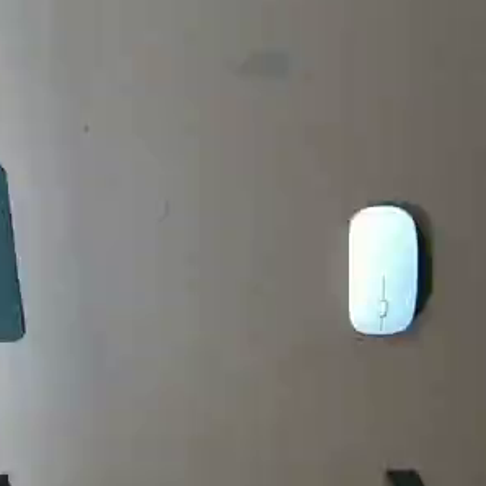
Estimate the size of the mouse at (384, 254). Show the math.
Physical size: about 11.3 cm
Edges: (384, 206), (384, 335)
Apparent size = 335 - 206 = 129 px
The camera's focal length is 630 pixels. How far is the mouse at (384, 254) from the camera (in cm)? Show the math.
Distance = focal length * physical size / apparent size = 630 * 11.3 / 129 = 55.2 cm
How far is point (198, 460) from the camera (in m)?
0.597
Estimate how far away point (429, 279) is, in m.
0.555
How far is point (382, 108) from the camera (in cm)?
53.1
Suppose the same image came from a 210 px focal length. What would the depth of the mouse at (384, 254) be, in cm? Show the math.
Distance = focal length * physical size / apparent size = 210 * 11.3 / 129 = 18.4 cm
